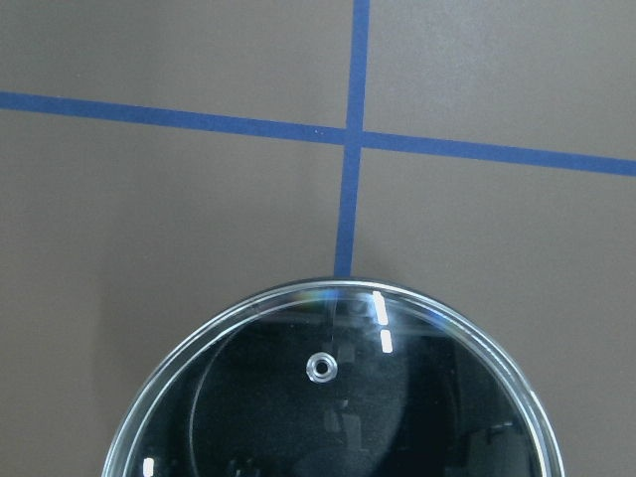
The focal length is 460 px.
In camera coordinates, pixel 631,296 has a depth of 28 cm.
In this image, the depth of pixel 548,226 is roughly 28 cm.
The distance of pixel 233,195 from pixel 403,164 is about 10 cm.
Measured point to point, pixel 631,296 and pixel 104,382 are 31 cm apart.
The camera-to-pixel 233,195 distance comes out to 27 cm.
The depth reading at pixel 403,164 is 27 cm.
